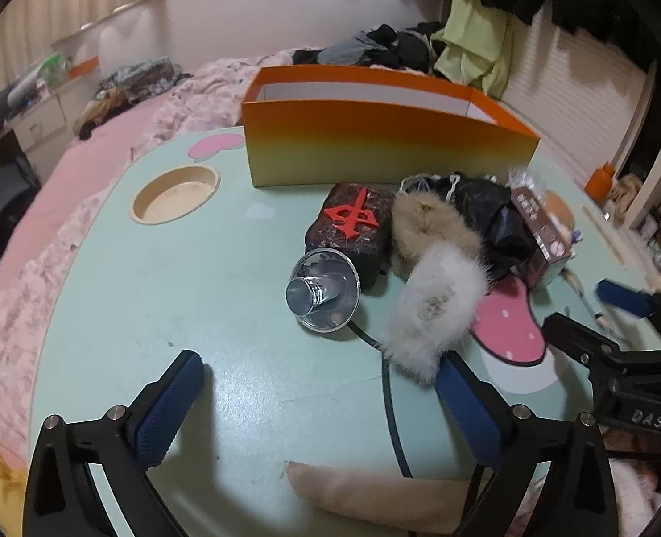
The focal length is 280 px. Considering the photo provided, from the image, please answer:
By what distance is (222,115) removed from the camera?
530mm

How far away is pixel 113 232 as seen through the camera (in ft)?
0.53

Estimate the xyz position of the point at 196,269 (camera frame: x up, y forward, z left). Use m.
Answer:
(0.000, 0.142, 0.075)

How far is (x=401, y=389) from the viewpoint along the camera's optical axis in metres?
0.11

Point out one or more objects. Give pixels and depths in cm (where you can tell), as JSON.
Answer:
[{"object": "mint table", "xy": [187, 292], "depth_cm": 13.3}, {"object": "empty orange box", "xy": [387, 136], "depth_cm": 16.0}, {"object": "clear plastic cup", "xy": [321, 290]}, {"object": "black bag", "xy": [493, 211], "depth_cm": 12.3}, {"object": "red character", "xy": [351, 225], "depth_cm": 12.8}]

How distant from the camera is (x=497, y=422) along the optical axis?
0.06 meters

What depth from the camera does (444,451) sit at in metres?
0.09

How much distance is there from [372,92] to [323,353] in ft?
0.84

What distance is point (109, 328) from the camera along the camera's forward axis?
0.11m

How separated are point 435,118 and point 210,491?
23.2 centimetres

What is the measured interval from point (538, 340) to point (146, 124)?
106.1cm

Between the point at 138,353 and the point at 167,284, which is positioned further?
the point at 167,284

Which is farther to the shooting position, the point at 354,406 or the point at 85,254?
the point at 85,254

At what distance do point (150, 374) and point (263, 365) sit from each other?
5.7 centimetres

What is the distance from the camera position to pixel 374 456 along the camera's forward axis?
89 millimetres

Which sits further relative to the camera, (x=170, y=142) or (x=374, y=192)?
(x=170, y=142)

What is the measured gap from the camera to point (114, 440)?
4.3cm

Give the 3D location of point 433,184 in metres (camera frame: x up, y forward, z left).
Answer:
(0.055, 0.164, -0.067)
